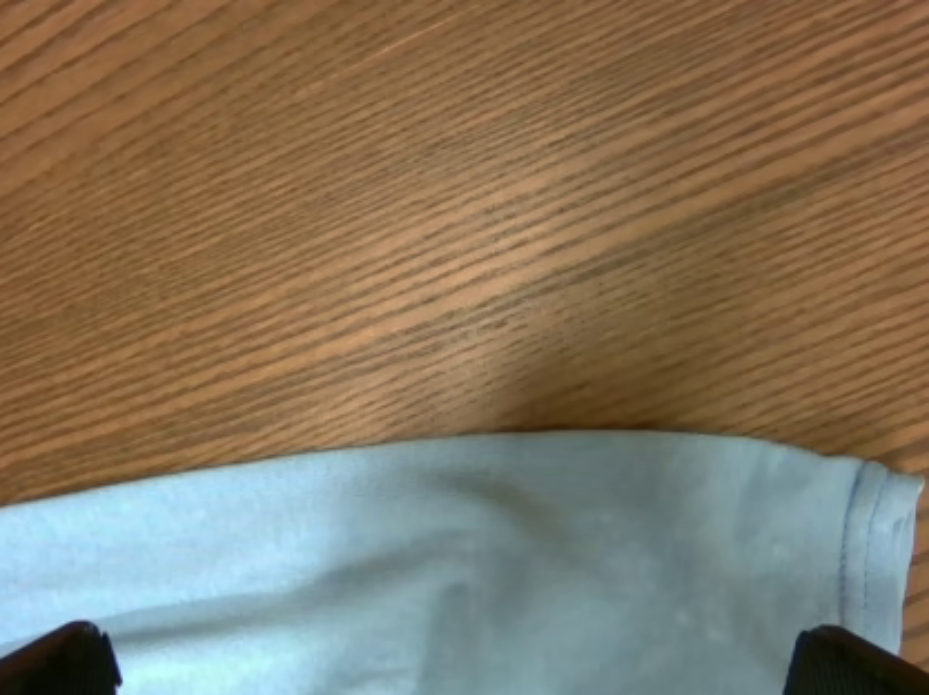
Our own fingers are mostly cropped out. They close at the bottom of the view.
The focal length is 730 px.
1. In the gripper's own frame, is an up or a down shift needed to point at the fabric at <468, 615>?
Shift down.
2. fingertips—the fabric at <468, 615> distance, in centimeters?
13.5 cm in a straight line.
